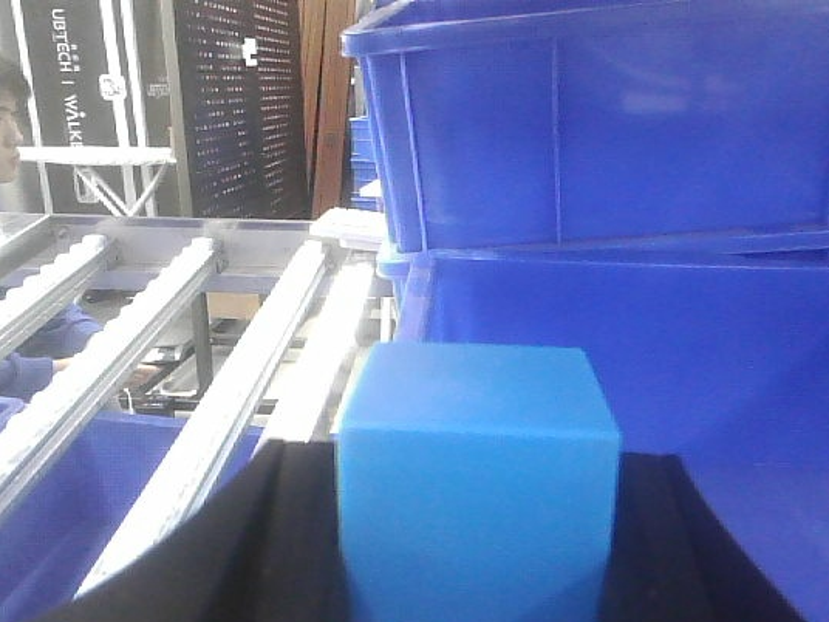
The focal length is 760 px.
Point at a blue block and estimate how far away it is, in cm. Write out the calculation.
Pixel: (480, 449)
Edges: (340, 499), (612, 509)
Apparent size = √((612 − 340)² + (509 − 499)²) = 272 px
True size ≈ 3.5 cm
Distance from the camera = focal length × true size ÷ apparent size = 760 × 3.5 ÷ 272 = 9.8 cm
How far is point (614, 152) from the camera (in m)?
0.540
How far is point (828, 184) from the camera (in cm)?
54.0
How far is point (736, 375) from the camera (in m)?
0.568
